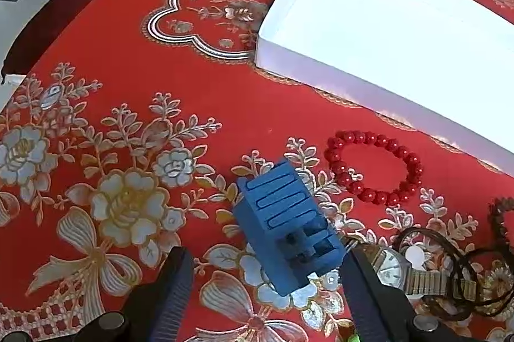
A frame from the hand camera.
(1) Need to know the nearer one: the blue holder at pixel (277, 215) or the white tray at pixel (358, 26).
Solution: blue holder
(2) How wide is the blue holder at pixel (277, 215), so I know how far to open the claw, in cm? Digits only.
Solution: 3.9
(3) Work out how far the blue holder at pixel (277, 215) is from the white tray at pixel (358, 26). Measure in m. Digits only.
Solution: 0.224
